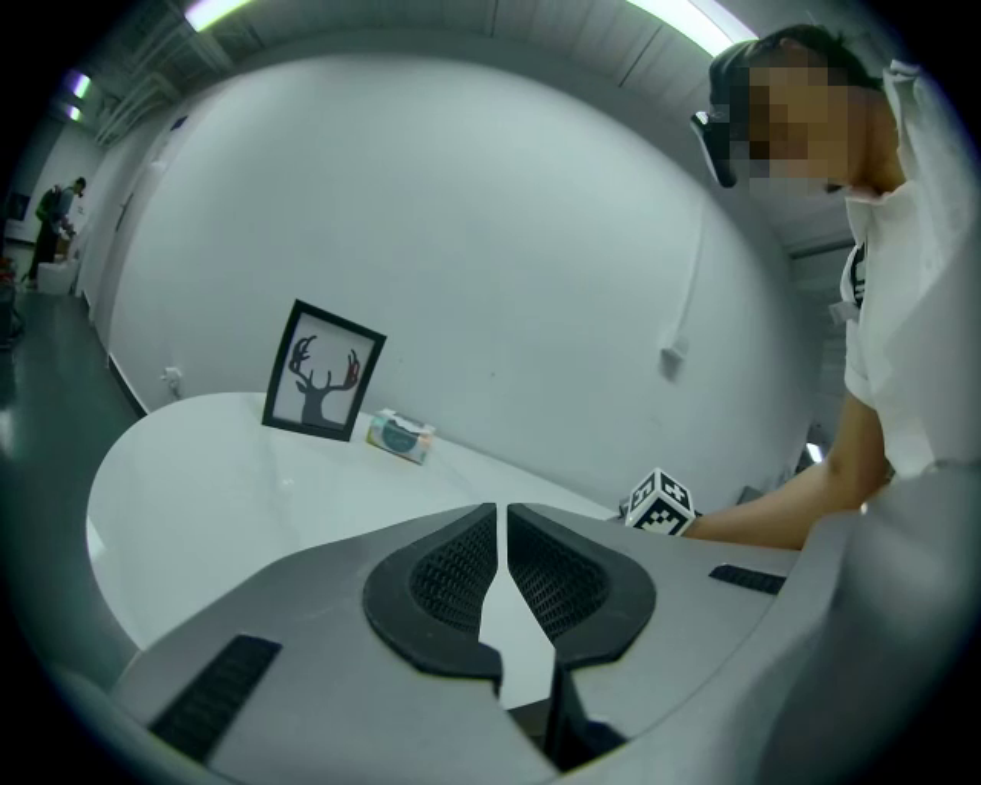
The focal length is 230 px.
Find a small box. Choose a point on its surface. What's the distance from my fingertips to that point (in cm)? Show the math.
Where the fingertips would meet: pixel (512, 497), depth ≈ 11.0 cm
Small box: pixel (402, 436), depth ≈ 41.1 cm
Ahead = object depth - fingertip depth = 41.1 - 11.0 = 30.1 cm
Right of the fingertips ≈ -18.4 cm
Down from the fingertips ≈ 3.0 cm
Total distance = √(ahead² + right² + down²) = √(30.1² + (-18.4)² + 3.0²) = 35.4 cm
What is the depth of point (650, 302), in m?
0.665
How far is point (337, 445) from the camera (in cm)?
34.8
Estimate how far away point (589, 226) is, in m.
0.608
